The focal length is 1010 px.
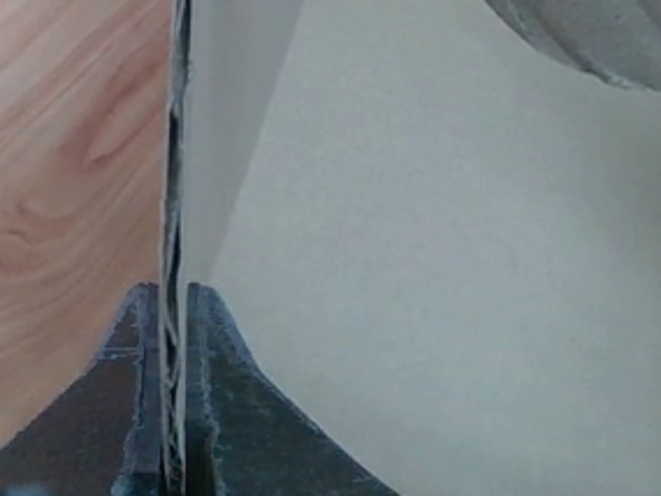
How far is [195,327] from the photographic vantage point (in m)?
0.12

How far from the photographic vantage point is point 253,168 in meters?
0.34

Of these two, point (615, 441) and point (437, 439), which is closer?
point (437, 439)

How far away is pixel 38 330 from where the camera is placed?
30.1 centimetres

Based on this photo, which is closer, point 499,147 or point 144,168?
point 144,168

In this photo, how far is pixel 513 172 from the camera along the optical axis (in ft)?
1.23

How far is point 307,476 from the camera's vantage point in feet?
0.27

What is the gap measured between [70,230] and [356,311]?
9.7cm

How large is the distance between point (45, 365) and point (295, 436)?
222mm

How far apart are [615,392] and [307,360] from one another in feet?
0.36

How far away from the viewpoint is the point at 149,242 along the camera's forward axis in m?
0.32

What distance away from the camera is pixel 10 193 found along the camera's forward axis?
1.030ft

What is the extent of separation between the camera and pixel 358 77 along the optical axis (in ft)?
1.21

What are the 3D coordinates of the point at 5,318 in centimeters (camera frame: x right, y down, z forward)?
(-10.0, 2.2, 29.9)

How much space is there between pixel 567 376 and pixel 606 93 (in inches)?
4.65

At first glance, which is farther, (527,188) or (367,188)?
(527,188)

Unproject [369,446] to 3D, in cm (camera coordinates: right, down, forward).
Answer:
(1.1, 6.1, 32.1)

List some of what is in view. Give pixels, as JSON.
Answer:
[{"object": "wall", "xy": [230, 66]}]
